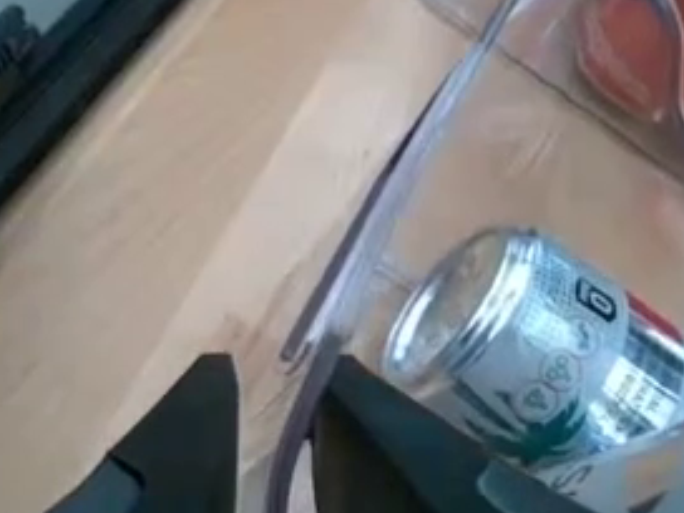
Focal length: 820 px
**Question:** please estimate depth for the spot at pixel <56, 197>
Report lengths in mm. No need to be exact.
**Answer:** 195

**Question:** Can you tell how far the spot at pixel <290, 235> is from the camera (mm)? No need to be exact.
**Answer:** 226

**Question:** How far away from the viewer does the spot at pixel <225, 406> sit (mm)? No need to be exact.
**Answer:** 88

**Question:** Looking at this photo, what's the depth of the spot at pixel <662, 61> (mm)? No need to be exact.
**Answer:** 315

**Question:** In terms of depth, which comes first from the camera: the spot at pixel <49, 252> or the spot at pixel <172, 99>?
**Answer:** spot at pixel <49, 252>

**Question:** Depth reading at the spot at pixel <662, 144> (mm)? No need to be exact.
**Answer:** 321

